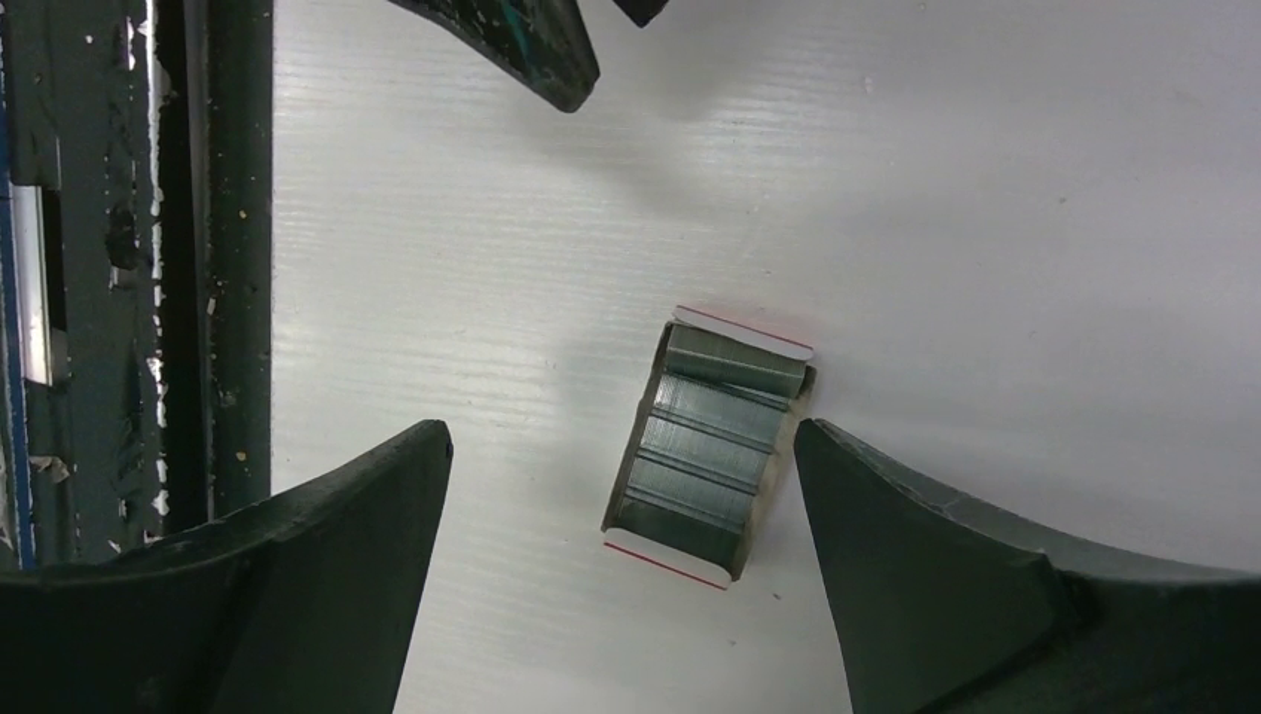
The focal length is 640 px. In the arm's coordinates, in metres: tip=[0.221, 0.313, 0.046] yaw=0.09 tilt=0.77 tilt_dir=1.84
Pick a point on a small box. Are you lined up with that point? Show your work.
Small box: pixel (707, 460)
Where the gripper would land, going straight down: (642, 401)
Offset right in the image ≈ 0.019 m
Offset up in the image ≈ -0.017 m
Image right, in the arm's axes = (cos(yaw), sin(yaw)) = (cos(0.09), sin(0.09)) = (0.996, 0.090)
Image up, in the arm's axes = (-sin(yaw), cos(yaw)) = (-0.090, 0.996)
Move = offset right × image right + offset up × image up = 0.019 × (0.996, 0.090) + (-0.017) × (-0.090, 0.996) = (0.020, -0.015) m
Goal = tip + move = (0.221, 0.313) + (0.020, -0.015) = (0.241, 0.298) m
Length of the move = √(0.020² + (-0.015)²) = 0.025 m
Lined up (within 0.02 m)? 0.025 ≥ 0.02, so no
